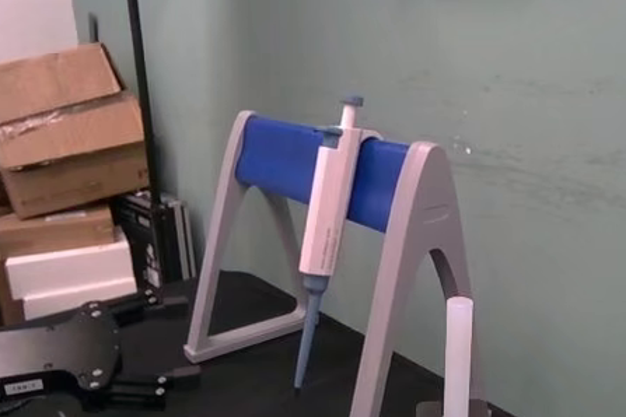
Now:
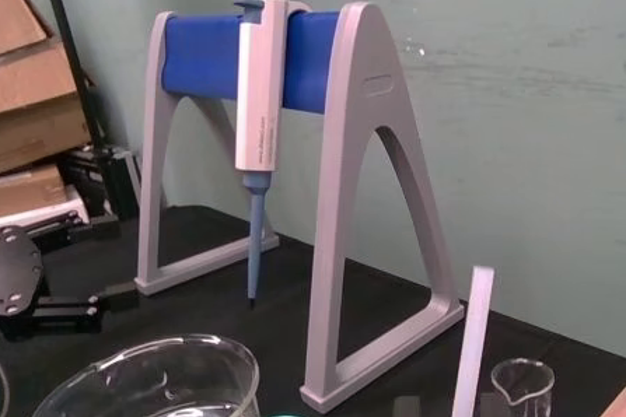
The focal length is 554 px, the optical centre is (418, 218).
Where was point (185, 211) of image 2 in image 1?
[231, 277]
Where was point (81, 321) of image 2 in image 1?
[149, 398]
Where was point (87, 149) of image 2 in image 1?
[140, 194]
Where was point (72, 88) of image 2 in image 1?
[136, 139]
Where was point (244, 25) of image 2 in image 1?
[322, 149]
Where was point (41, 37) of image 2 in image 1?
[115, 90]
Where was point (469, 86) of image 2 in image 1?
[510, 187]
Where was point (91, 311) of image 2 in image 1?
[160, 391]
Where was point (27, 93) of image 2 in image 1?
[95, 139]
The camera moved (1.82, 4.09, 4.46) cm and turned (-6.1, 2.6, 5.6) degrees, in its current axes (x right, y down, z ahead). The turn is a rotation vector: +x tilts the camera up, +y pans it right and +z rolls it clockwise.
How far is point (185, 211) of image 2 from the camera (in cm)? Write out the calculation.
Same point in image 1: (231, 277)
Lens distortion: small
Without the rotation = (231, 277) rotated by (6.1, -2.6, -5.6) degrees = (208, 238)
Shift in y = 238 - 211 = 27 px
Pixels from centre = 238 - 218 = 20 px
Depth = (focal length · move down - pixels from centre · move ahead) / shift = (554 · 4.09 - 20 · 4.46) / 27 = (2265.86 - 89.2) / 27 = 2176.66 / 27 = 80.6 cm
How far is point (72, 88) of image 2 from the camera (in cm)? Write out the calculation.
Same point in image 1: (136, 139)
Lens distortion: small
Without the rotation = (136, 139) rotated by (6.1, -2.6, -5.6) degrees = (88, 106)
Shift in y = 106 - 88 = 18 px
Pixels from centre = 106 - 218 = -112 px
Depth = (focal length · move down - pixels from centre · move ahead) / shift = (554 · 4.09 - (-112) · 4.46) / 18 = (2265.86 - (-499.52)) / 18 = 2765.38 / 18 = 153.6 cm
